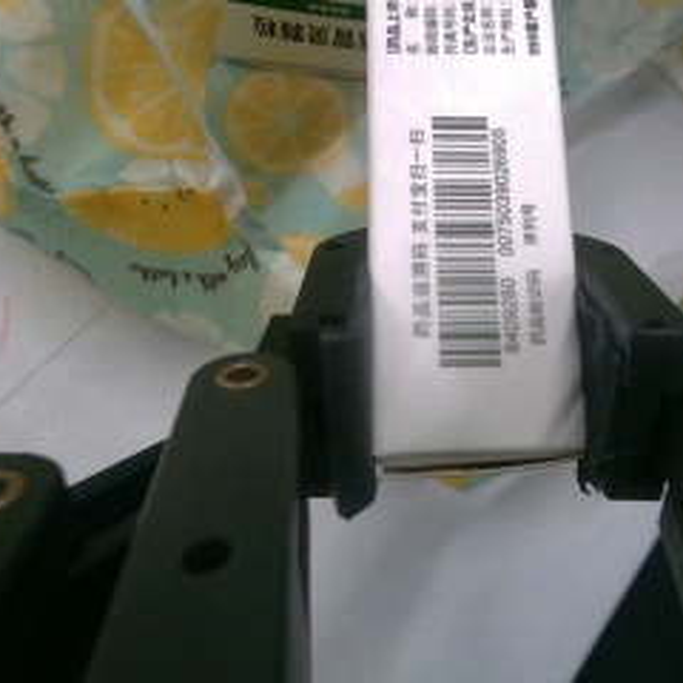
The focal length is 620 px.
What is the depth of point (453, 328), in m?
0.077
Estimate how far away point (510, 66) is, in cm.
8.7
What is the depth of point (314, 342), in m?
0.072
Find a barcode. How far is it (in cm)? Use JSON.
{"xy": [465, 240], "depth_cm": 7.9}
